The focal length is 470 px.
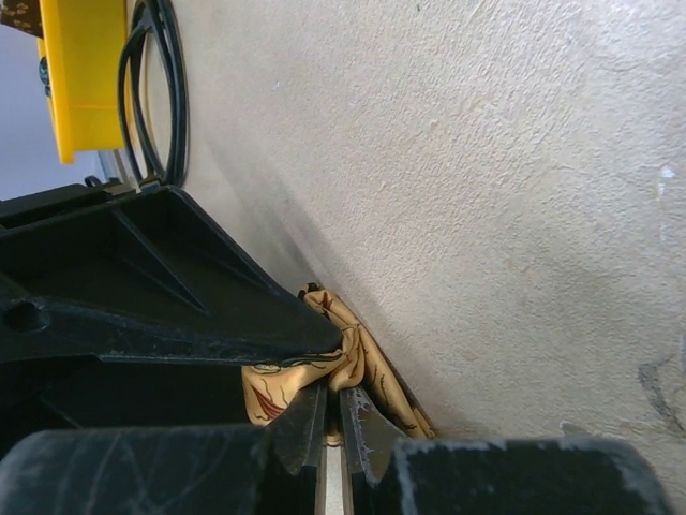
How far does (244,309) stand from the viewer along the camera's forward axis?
0.136 meters

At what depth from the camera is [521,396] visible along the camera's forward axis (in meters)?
0.099

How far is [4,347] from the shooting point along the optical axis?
0.361 ft

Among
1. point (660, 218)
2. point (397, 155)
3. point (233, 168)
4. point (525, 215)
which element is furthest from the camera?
point (233, 168)

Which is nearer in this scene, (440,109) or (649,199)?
(649,199)

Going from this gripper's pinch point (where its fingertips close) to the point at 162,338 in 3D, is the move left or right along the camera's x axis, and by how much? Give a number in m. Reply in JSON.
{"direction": "left", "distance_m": 0.045}

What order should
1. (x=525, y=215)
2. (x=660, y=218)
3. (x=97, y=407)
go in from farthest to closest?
(x=97, y=407) → (x=525, y=215) → (x=660, y=218)

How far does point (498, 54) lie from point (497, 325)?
5.6cm

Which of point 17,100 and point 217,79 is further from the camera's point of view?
point 17,100

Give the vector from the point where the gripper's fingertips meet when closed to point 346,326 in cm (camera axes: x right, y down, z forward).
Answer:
(0.4, -1.6, 0.4)

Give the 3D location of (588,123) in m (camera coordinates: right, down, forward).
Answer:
(0.042, -0.023, 0.080)

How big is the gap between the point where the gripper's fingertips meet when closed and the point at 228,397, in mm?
40

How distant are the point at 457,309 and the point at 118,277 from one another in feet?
0.317

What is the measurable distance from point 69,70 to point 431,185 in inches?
16.12

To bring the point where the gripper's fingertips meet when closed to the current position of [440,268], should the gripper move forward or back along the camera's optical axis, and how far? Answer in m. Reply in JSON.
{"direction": "back", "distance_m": 0.031}

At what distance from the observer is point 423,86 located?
0.368ft

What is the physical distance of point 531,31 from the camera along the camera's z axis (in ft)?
0.284

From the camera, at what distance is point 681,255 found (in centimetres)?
7.0

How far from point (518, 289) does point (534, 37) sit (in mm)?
48

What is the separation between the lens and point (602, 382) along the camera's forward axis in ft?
0.272

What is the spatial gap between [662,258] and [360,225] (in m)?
0.083

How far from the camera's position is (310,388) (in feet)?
0.403

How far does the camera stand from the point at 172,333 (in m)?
0.121

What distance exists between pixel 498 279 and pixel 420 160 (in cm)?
3.6

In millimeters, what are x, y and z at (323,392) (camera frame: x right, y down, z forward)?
(-5, 36, 123)

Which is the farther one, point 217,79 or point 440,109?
point 217,79

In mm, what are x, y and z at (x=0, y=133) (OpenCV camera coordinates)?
(-478, -173, 645)
